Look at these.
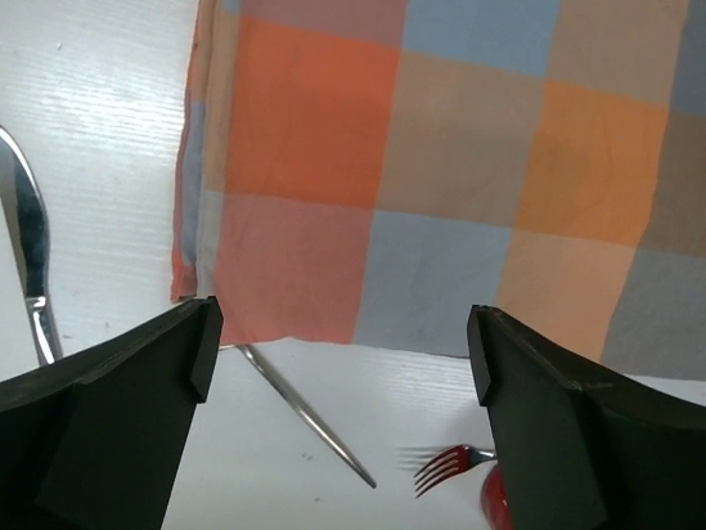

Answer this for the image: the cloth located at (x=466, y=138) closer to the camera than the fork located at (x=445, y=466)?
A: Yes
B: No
A: Yes
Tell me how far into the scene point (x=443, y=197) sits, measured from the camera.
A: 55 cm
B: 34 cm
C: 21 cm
B: 34 cm
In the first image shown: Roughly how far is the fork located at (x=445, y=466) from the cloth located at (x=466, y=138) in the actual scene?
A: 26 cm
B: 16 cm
A: 26 cm
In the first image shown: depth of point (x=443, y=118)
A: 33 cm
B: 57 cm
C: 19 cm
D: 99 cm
A: 33 cm
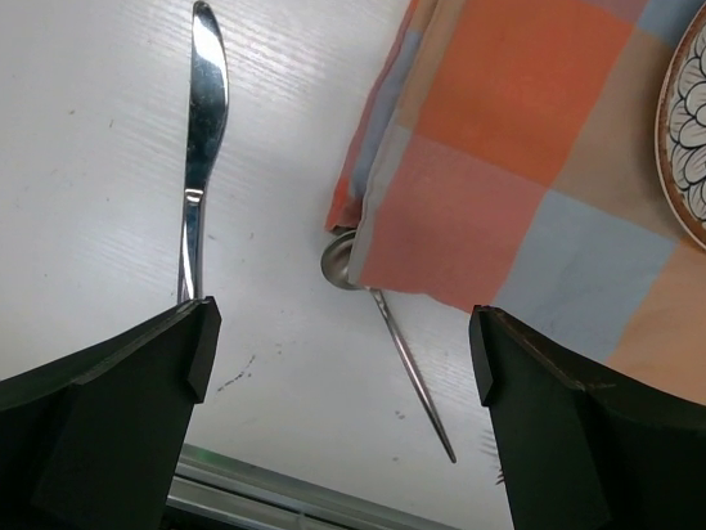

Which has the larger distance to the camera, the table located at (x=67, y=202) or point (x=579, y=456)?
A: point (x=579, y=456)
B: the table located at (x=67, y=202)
B: the table located at (x=67, y=202)
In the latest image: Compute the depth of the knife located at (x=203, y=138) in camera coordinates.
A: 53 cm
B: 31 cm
B: 31 cm
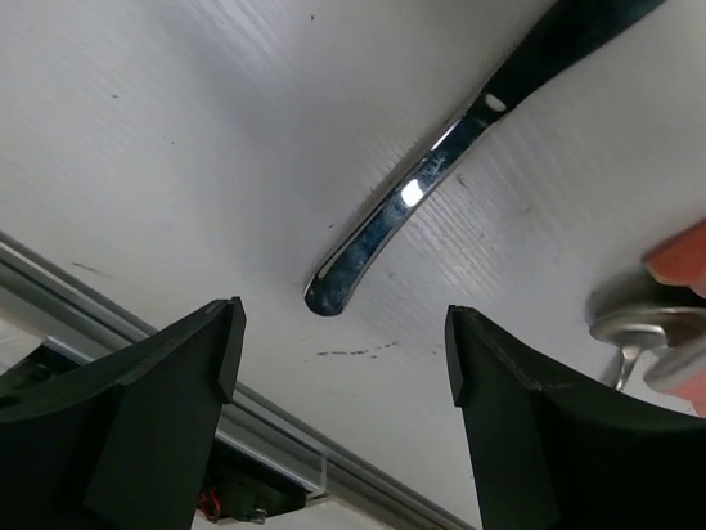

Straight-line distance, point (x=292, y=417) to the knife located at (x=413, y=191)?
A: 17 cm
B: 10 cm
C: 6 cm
A: 17 cm
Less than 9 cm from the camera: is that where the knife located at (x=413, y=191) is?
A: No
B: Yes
A: No
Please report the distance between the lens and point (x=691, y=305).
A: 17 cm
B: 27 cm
A: 17 cm
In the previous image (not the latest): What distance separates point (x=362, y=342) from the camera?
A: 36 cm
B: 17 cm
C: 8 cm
A: 36 cm
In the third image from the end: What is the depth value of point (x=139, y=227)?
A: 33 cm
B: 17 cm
A: 33 cm
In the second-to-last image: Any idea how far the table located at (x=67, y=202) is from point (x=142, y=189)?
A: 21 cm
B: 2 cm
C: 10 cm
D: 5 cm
D: 5 cm
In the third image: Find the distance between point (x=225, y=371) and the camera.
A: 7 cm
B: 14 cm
B: 14 cm
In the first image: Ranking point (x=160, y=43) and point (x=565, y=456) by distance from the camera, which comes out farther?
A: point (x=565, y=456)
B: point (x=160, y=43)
B: point (x=160, y=43)
